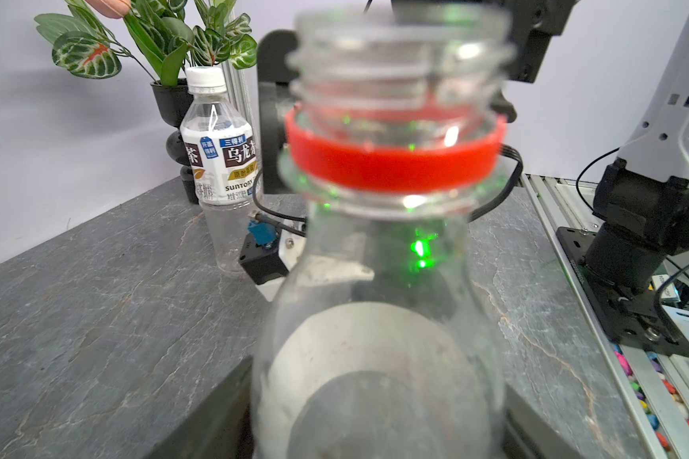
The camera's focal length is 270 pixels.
Input: Suppose the picture is rotated 180 degrees. Which side of the gripper would the black vase then be on, left or right?
A) right B) left
Output: A
Input: Is `depth(the black vase) - depth(the shorter bottle at (216, 133))` positive or negative?
A) positive B) negative
Output: A
Input: Viewed in portrait after a clockwise quarter-turn, does the white cap at (206, 80) lie toward the bottom or top?
A) bottom B) top
Output: B
